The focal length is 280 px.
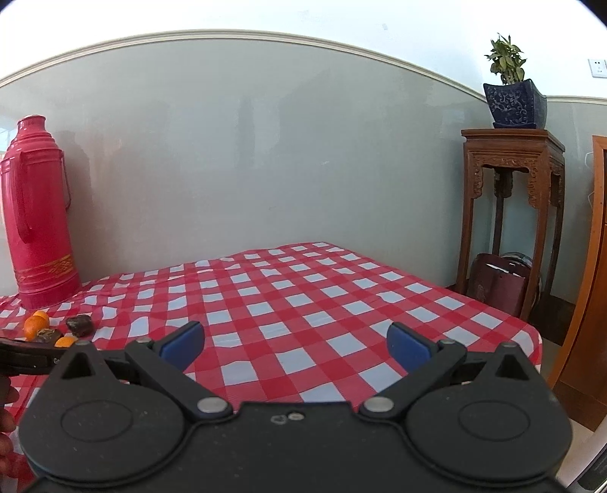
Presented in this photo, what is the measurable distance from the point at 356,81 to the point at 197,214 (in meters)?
0.55

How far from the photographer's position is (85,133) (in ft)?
1.43

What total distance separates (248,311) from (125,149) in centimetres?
44.4

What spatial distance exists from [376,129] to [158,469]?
81.7 centimetres

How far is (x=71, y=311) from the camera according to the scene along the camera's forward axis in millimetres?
346

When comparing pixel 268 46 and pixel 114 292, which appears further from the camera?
pixel 268 46

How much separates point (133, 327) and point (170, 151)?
0.39 meters

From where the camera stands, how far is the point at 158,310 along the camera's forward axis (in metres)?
0.36

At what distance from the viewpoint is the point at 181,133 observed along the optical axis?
20.78 inches

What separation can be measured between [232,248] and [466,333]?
1.673 feet

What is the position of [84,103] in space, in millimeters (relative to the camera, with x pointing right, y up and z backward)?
(-465, 339, -415)

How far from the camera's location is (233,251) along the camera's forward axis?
634mm

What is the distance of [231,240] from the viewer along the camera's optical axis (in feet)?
2.06

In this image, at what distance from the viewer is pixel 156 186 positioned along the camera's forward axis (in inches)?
21.00

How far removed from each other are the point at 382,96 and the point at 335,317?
2.220ft

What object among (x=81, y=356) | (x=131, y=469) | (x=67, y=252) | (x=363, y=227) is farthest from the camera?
(x=363, y=227)

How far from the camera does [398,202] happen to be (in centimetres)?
78.7

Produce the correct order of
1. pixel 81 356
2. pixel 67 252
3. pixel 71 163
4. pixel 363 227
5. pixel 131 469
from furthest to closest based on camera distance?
pixel 363 227 > pixel 71 163 > pixel 67 252 > pixel 81 356 > pixel 131 469

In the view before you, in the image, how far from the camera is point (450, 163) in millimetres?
848

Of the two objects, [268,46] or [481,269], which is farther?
[481,269]

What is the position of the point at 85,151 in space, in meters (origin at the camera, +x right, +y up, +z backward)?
(-0.454, 0.230, -0.446)

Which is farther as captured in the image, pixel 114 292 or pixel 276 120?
pixel 276 120

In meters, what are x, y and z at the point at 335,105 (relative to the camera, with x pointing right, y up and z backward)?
(0.101, 0.392, -0.646)
